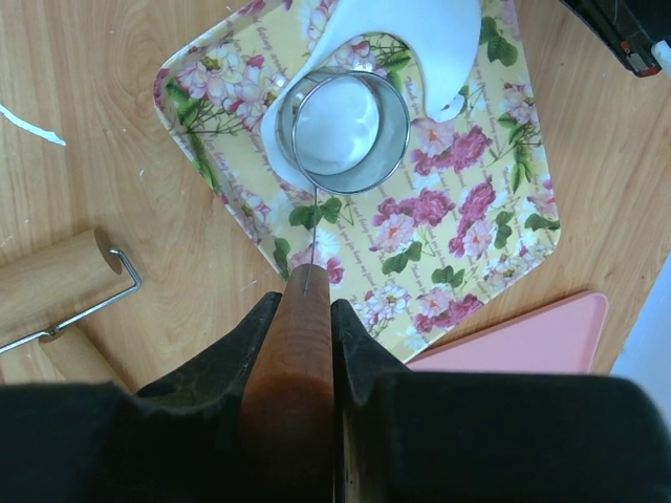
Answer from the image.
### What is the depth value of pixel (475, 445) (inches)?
1.4 inches

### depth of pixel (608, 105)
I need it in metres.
0.368 metres

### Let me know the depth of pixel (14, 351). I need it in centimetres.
26.9 centimetres

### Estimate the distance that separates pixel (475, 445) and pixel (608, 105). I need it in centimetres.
41.6 centimetres

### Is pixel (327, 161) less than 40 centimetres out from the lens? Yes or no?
yes

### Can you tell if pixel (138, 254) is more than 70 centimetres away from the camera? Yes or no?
no

